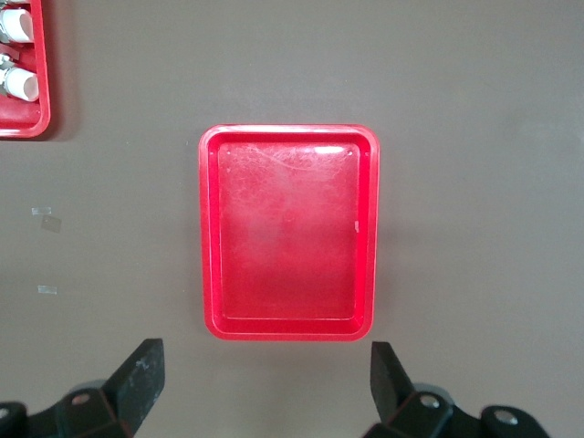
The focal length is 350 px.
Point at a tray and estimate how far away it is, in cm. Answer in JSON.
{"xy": [288, 191], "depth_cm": 54.9}
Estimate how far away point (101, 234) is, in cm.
56.6
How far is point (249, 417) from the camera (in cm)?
61.0
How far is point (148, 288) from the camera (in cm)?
57.8
